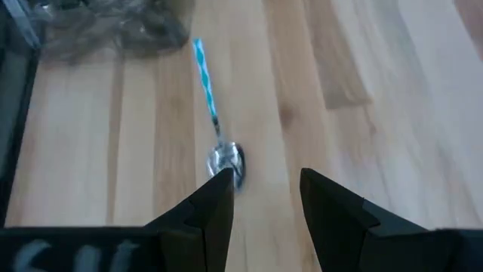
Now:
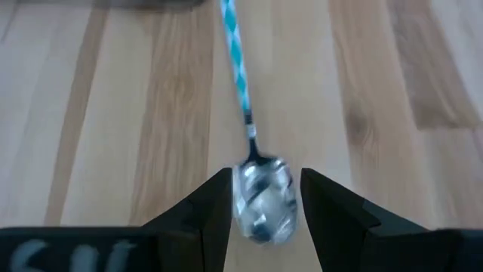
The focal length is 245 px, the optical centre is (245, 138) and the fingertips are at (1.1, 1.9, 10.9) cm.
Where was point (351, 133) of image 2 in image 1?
[283, 121]
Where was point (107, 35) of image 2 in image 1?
[126, 81]
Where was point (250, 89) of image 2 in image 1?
[216, 101]
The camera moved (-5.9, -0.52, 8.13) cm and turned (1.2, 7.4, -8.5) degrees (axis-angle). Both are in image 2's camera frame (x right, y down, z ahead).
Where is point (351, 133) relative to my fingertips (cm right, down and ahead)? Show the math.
Match in image 1: (283, 121)
Lens distortion: small
With the camera's turn undone = (283, 121) rotated by (-1.2, -7.4, 8.5) degrees = (253, 130)
Shift in x = 253 - 351 = -98 px
Pixels from centre = 253 - 245 = 8 px
Depth = (focal length * move right - pixels from centre * move ahead) / shift = (245 * (-5.9) - 8 * 8.13) / (-98) = (-1445.5 - 65.04) / (-98) = -1510.54 / (-98) = 15.4 cm
Right of the camera = (x - centre x) * depth / focal length = (351 - 245) * 15.4 / 245 = 6.7 cm
Down from the camera = (y - centre y) * depth / focal length = (133 - 138) * 15.4 / 245 = -0.3 cm
From the fingertips = (right, down, depth) - fingertips = (6.7, -0.3, 15.4) - (1.1, 1.9, 10.9) = (5.6, -2.2, 4.5) cm
Is that point where the fingertips would close? no
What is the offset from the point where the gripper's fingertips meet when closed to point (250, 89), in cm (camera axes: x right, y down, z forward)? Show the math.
Match in image 1: (216, 101)
Lens distortion: small
With the camera's turn undone = (216, 101) rotated by (-1.2, -7.4, 8.5) degrees = (189, 99)
Shift in x = 189 - 250 = -61 px
Pixels from centre = 189 - 245 = -56 px
Depth = (focal length * move right - pixels from centre * move ahead) / shift = (245 * (-5.9) - (-56) * 8.13) / (-61) = (-1445.5 - (-455.28)) / (-61) = -990.22 / (-61) = 16.2 cm
Right of the camera = (x - centre x) * depth / focal length = (250 - 245) * 16.2 / 245 = 0.3 cm
Down from the camera = (y - centre y) * depth / focal length = (89 - 138) * 16.2 / 245 = -3.2 cm
From the fingertips = (right, down, depth) - fingertips = (0.3, -3.2, 16.2) - (1.1, 1.9, 10.9) = (-0.8, -5.1, 5.3) cm
Is that point where the fingertips would close? no
